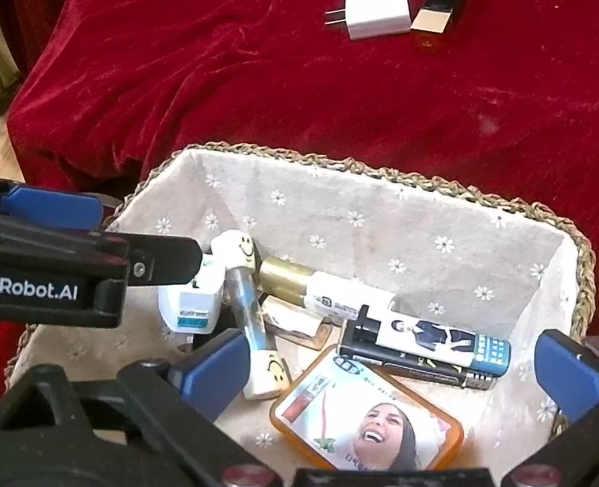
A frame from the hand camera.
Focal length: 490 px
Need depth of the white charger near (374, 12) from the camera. I'd estimate 275 mm.
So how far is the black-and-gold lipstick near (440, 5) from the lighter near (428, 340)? roughly 194 mm
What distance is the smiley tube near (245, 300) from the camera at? It's 274 mm away.
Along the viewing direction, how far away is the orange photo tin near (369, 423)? Estimated at 221 mm.
